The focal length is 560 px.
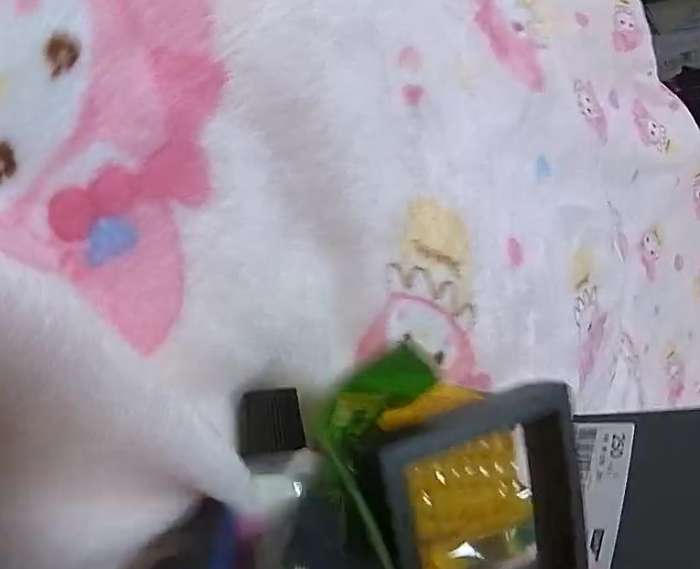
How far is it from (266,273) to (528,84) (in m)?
0.249

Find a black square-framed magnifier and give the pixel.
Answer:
(485,504)

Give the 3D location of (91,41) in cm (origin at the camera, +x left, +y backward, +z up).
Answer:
(4.4, -8.6, 4.5)

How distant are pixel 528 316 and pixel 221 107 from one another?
0.674ft

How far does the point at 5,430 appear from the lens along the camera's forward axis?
0.080 meters

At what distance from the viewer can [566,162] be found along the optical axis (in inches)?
13.65

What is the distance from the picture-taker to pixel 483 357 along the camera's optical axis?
226mm

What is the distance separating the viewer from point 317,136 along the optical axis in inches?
5.68

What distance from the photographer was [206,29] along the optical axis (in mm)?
108

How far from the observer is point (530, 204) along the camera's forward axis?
0.298 metres

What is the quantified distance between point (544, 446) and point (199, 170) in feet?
0.465

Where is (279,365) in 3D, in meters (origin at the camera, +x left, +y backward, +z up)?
(0.016, -0.131, -0.019)

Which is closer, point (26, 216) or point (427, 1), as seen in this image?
point (26, 216)

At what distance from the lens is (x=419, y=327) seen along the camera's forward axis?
0.627 ft

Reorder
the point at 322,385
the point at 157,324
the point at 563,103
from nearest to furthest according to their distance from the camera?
the point at 157,324
the point at 322,385
the point at 563,103

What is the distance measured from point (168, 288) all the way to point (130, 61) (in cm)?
4.6

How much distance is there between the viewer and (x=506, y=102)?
28.8cm

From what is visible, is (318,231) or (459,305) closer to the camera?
(318,231)

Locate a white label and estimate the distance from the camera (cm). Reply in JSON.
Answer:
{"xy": [606, 486], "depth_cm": 31.2}
